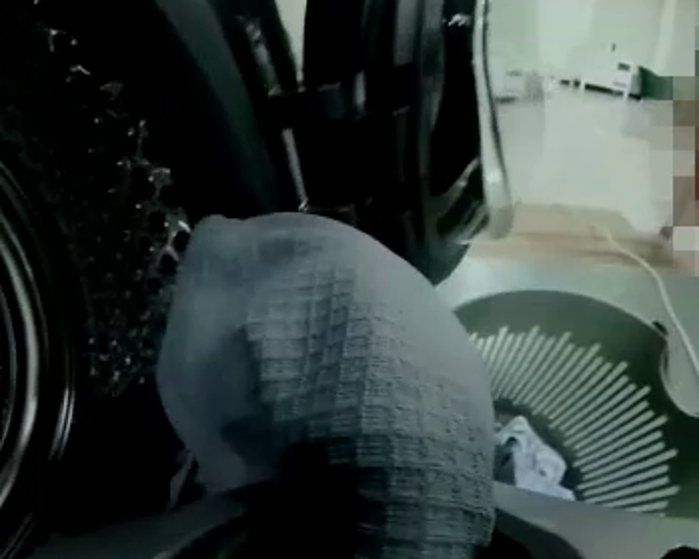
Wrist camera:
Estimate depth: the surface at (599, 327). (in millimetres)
279 millimetres

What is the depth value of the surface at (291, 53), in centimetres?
13.8 centimetres

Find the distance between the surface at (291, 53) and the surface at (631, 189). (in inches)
89.4 inches

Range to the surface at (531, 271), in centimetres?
70.5 centimetres

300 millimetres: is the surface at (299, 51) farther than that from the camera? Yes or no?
no

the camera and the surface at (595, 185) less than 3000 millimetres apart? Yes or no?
yes

